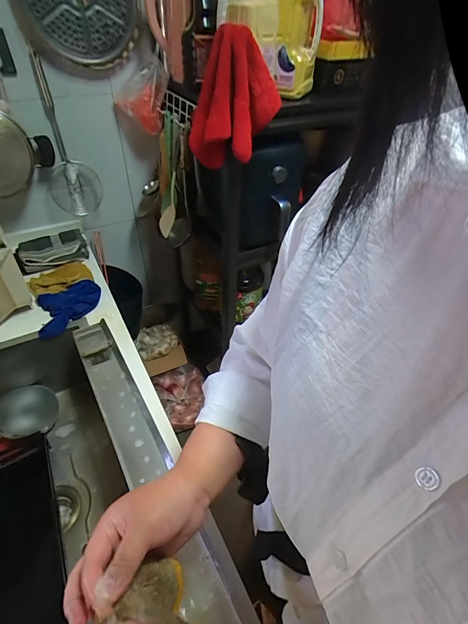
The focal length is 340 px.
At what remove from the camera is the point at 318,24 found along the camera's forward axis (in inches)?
33.33

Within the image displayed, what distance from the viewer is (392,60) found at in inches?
37.12

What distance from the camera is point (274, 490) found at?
29.7 centimetres

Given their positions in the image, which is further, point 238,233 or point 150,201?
point 150,201

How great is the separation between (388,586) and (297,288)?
0.663 ft

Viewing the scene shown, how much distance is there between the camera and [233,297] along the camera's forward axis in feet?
3.818

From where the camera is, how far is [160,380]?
1547mm

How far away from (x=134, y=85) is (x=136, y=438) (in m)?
1.077

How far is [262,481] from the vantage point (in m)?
0.402

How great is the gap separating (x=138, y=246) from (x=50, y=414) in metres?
0.807

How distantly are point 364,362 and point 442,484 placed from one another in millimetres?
78

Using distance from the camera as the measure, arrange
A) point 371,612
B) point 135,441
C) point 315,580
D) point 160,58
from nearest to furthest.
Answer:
point 371,612 → point 315,580 → point 135,441 → point 160,58

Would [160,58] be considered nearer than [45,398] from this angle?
No

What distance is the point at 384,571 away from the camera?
18.5 centimetres

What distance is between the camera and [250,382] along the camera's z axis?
419 millimetres

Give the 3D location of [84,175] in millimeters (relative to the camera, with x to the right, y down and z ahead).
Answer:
(-489, -445, 1102)

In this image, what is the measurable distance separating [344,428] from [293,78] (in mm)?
945

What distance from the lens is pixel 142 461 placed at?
622 mm

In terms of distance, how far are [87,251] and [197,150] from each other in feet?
1.600

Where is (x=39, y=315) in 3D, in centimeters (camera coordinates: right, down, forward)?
(-50.5, 0.9, 87.7)

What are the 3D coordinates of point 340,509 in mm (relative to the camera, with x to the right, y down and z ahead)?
(68, 126, 215)

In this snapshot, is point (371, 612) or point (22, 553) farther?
point (22, 553)

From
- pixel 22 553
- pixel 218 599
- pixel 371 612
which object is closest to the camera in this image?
pixel 371 612
